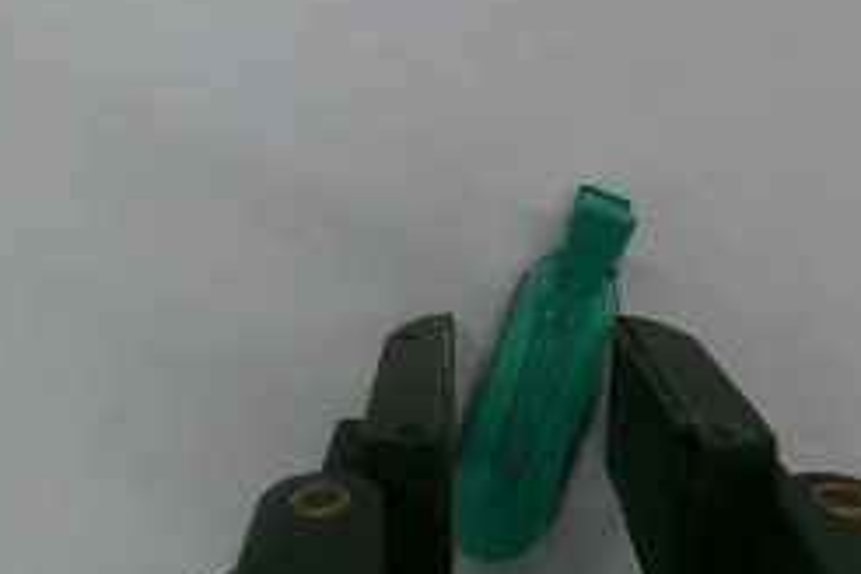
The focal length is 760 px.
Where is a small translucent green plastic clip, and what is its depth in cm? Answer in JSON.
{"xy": [533, 397], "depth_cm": 9.1}
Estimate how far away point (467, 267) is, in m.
0.110
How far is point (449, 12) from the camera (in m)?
0.107
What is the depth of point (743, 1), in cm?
10.5
